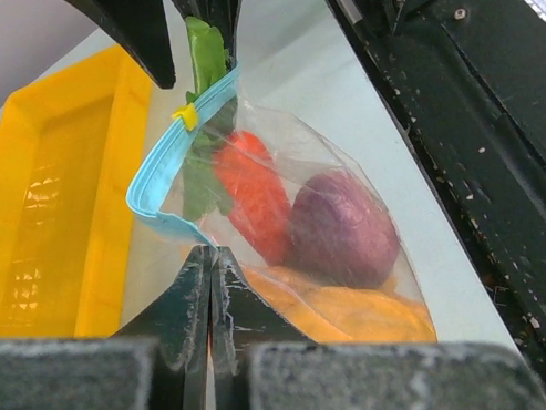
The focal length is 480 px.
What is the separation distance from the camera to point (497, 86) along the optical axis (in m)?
0.387

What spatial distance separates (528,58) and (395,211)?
0.152m

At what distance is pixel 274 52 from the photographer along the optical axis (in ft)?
1.703

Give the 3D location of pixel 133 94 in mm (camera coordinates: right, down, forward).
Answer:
(-167, -131, 550)

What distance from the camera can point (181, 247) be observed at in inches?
18.98

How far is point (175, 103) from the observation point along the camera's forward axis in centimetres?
56.5

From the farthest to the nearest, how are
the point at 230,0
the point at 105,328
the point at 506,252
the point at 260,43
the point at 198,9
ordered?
the point at 260,43
the point at 105,328
the point at 506,252
the point at 230,0
the point at 198,9

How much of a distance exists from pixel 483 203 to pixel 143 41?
26.6cm

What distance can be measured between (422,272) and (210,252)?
266 millimetres

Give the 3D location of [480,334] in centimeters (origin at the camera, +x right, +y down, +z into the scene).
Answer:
(13.7, 8.7, 33.8)

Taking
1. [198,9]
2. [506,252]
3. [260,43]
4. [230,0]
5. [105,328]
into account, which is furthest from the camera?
[260,43]

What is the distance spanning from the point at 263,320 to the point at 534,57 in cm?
37.8

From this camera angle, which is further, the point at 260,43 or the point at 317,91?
the point at 260,43

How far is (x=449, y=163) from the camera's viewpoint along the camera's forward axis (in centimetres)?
38.6

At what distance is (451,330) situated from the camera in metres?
0.347

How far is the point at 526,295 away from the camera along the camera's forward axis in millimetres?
331

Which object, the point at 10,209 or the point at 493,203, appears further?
the point at 10,209

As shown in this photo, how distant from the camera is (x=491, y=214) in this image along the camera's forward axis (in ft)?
1.177

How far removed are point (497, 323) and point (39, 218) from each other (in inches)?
21.35

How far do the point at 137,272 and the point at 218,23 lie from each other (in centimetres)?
30.5

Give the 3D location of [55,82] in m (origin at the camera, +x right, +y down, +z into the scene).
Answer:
(-0.297, -0.167, 0.617)

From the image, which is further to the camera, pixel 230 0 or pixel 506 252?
pixel 506 252

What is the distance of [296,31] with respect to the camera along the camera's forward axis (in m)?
0.516
